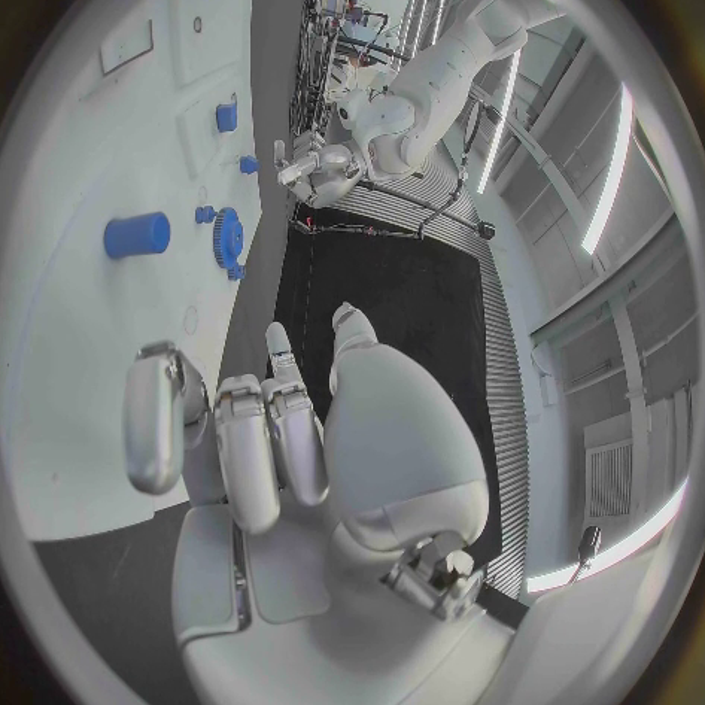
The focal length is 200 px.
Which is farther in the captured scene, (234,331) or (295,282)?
(295,282)

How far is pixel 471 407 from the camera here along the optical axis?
1.298 meters

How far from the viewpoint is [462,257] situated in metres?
1.578

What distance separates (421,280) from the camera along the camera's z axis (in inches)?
53.61

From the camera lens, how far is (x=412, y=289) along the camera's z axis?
1323mm

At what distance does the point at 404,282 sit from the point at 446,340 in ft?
1.446

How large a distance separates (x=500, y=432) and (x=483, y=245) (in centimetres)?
151.9

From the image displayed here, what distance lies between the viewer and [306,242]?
1.164 meters

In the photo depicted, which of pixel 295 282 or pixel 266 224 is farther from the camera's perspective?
pixel 295 282

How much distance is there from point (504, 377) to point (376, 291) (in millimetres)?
1291

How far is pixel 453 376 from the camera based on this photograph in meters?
1.302

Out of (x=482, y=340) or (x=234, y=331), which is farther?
(x=482, y=340)

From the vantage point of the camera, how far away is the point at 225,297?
24.1 cm

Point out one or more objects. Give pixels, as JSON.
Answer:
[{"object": "blue cylinder", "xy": [136, 236]}, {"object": "board", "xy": [84, 219]}]

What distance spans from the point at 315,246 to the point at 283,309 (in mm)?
385

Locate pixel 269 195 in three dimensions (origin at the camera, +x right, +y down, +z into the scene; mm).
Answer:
(-189, -289, 384)

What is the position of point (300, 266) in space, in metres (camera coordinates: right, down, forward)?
(-0.309, -0.414, 1.133)

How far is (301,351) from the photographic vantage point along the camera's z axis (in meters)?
1.063
